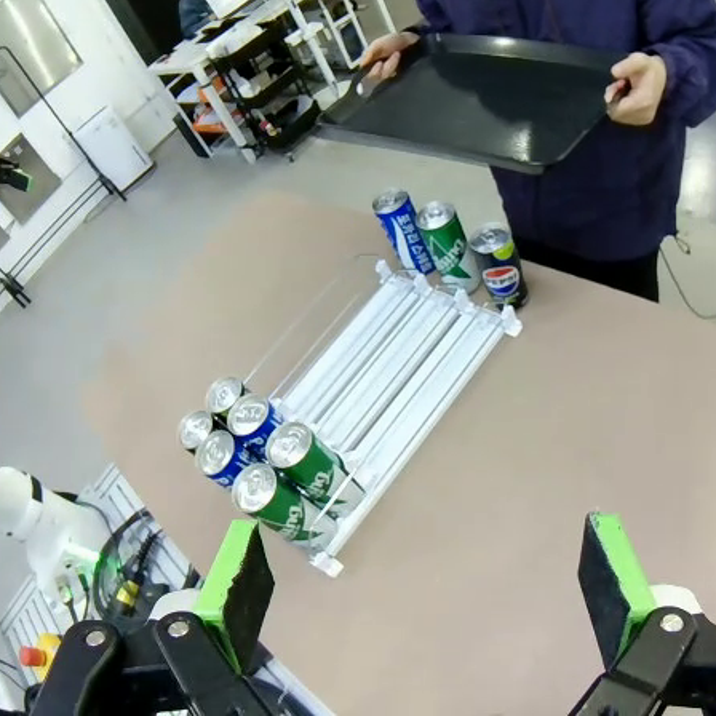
Q1. Would the horizontal pixel coordinate of the centre be smaller than that of the Pepsi can at pixel x=494, y=248? Format: JSON
A1. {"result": "yes"}

Q2. Sweeping a sheet leftward across the whole view, which ends up covered first: the green can at pixel x=296, y=453 or the Pepsi can at pixel x=494, y=248? Format: JSON
A2. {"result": "the Pepsi can"}

